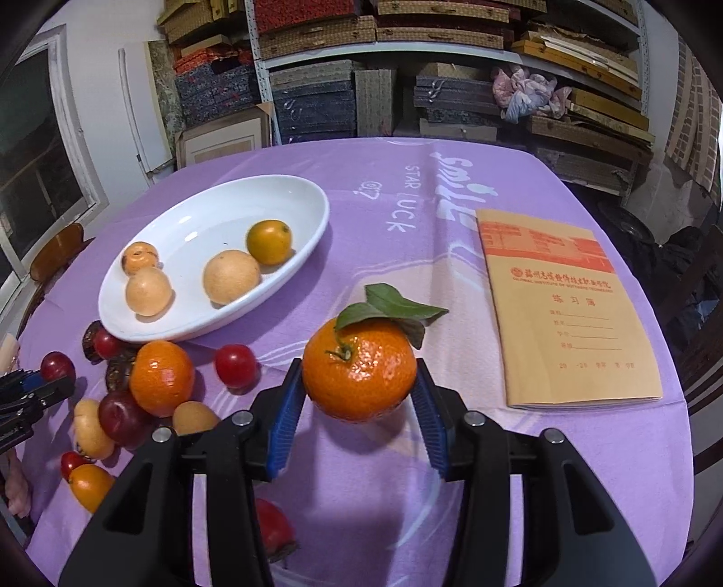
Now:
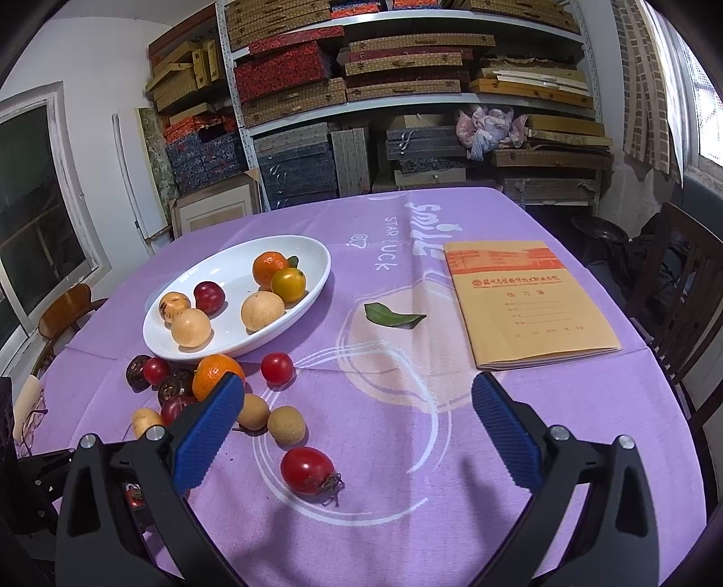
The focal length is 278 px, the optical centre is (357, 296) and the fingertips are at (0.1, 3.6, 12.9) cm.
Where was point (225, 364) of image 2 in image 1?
[167, 357]
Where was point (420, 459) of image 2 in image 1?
[407, 531]
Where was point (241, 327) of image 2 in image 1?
[204, 295]
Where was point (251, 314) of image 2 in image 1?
[211, 283]
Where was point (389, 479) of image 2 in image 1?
[362, 550]
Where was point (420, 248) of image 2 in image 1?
[447, 210]
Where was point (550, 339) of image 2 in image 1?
[599, 378]
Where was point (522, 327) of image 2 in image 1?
[568, 352]
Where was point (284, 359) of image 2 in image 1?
[243, 355]
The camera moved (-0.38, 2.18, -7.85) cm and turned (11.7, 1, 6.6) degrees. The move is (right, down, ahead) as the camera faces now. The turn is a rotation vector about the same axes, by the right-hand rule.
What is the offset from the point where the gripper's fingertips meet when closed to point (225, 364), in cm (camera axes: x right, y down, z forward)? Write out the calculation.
In image 1: (167, 357)
Lens distortion: too large to triangulate
Depth by eye ≈ 19.4 cm
Right of the camera ≈ -10.2 cm
Down from the camera ≈ 5.3 cm
Offset = (right, down, depth) − fingertips = (-10.2, 5.3, 19.4) − (0.1, 3.6, 12.9) = (-10.3, 1.7, 6.5) cm
Is that point where the fingertips would close? no
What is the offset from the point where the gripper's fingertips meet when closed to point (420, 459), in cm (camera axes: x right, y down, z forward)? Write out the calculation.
In image 1: (407, 531)
Lens distortion: too large to triangulate
Depth by eye ≈ 14.9 cm
Right of the camera ≈ 3.9 cm
Down from the camera ≈ 10.2 cm
Offset = (right, down, depth) − fingertips = (3.9, 10.2, 14.9) − (0.1, 3.6, 12.9) = (3.8, 6.6, 2.0) cm
Is that point where the fingertips would close? no
